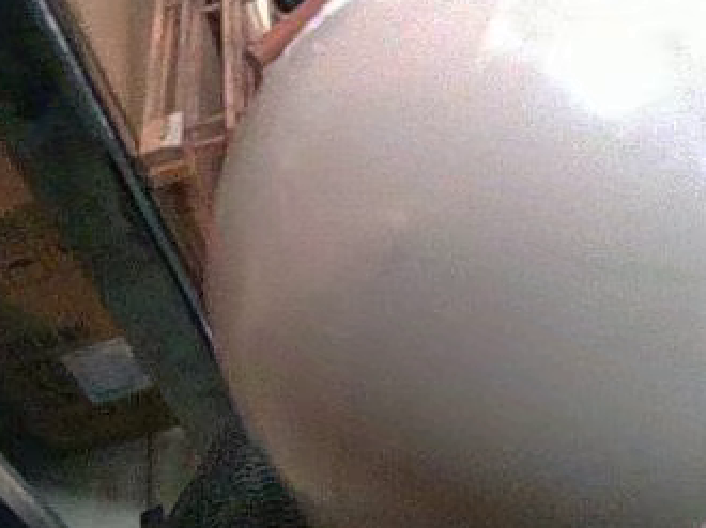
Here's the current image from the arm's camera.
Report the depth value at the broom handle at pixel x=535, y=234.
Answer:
That's 1.8 in.
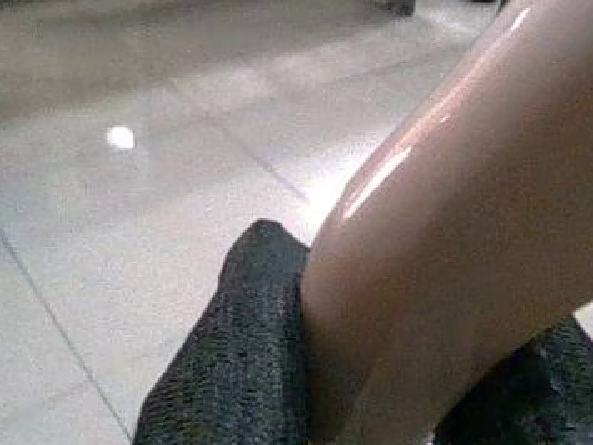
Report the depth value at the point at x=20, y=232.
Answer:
That's 47.0 in.
